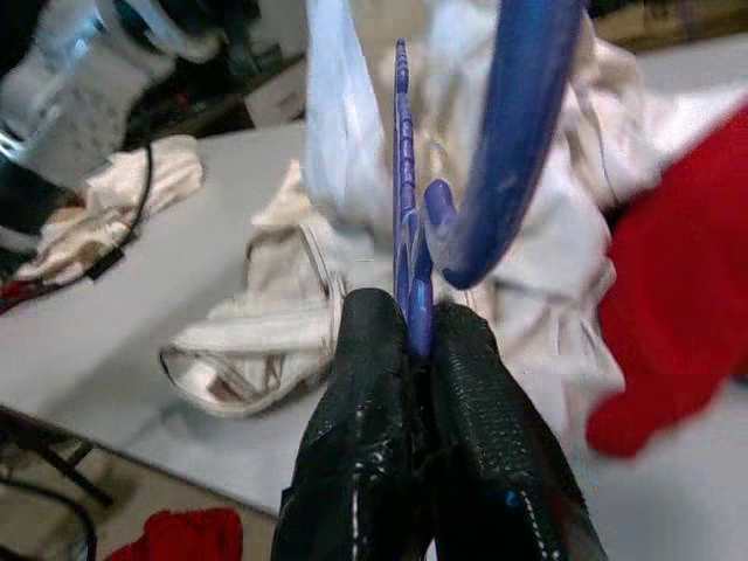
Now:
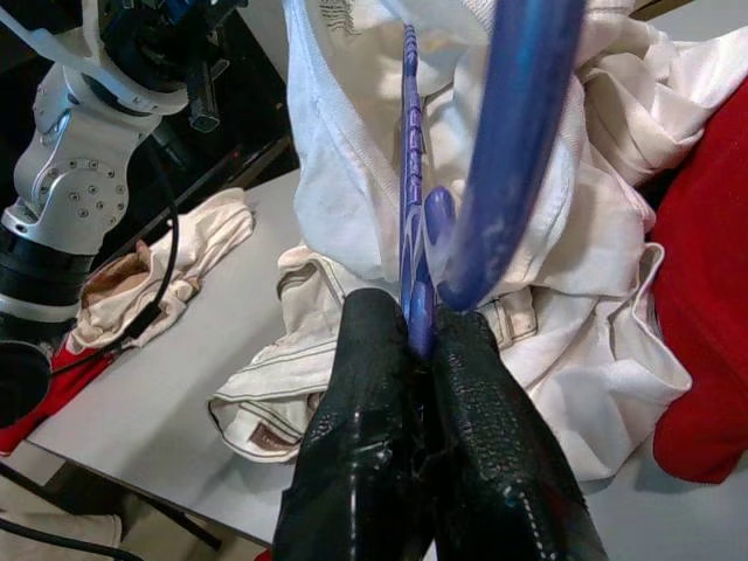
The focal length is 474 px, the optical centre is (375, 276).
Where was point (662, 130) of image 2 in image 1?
[628, 165]
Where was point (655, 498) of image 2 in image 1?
[581, 470]
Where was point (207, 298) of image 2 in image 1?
[149, 244]
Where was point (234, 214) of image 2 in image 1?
[184, 163]
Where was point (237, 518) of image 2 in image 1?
[180, 464]
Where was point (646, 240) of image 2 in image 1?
[599, 257]
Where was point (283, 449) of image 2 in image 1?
[239, 404]
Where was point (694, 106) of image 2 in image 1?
[657, 151]
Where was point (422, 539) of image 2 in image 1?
on the gripper
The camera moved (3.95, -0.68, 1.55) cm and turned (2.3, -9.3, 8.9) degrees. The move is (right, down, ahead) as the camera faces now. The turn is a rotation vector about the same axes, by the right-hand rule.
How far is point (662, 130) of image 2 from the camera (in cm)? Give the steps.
Same point in image 1: (628, 165)
Lens distortion: small
Without the rotation = (628, 165) rotated by (-2.3, 9.3, -8.9) degrees = (712, 127)
Shift in x = 712 - 662 = 50 px
Pixels from centre = 712 - 375 = 337 px
Depth = (focal length * move right - pixels from centre * move ahead) / shift = (474 * 3.95 - 337 * 1.55) / 50 = (1872.3 - 522.35) / 50 = 1349.95 / 50 = 27.0 cm
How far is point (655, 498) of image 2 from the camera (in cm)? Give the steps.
Same point in image 1: (581, 470)
Lens distortion: small
Without the rotation = (581, 470) rotated by (-2.3, 9.3, -8.9) degrees = (719, 468)
Shift in x = 719 - 655 = 64 px
Pixels from centre = 719 - 375 = 344 px
Depth = (focal length * move right - pixels from centre * move ahead) / shift = (474 * 3.95 - 344 * 1.55) / 64 = (1872.3 - 533.2) / 64 = 1339.1 / 64 = 20.9 cm
